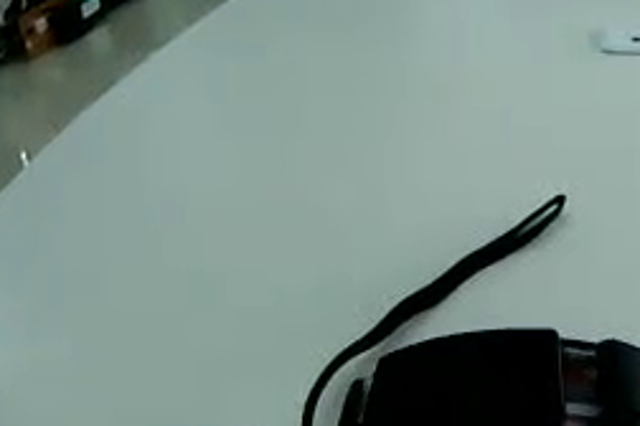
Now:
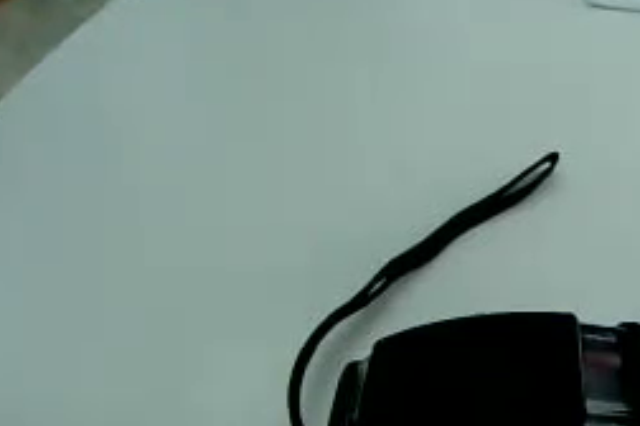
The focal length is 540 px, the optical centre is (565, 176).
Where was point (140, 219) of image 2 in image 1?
[170, 263]
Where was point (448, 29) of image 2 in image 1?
[465, 80]
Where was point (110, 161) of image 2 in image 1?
[142, 209]
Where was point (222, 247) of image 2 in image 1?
[246, 289]
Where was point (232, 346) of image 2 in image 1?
[252, 379]
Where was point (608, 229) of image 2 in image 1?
[616, 266]
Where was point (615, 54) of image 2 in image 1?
[628, 97]
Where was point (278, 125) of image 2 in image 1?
[301, 176]
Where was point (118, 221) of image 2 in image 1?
[148, 265]
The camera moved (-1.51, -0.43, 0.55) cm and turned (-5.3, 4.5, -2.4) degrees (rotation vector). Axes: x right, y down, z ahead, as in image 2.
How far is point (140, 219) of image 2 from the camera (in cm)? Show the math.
Match in image 1: (170, 263)
Lens distortion: too large to triangulate
Estimated depth ≈ 18.5 cm
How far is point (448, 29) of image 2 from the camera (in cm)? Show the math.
Match in image 1: (465, 80)
Lens distortion: too large to triangulate
Estimated depth ≈ 32.9 cm
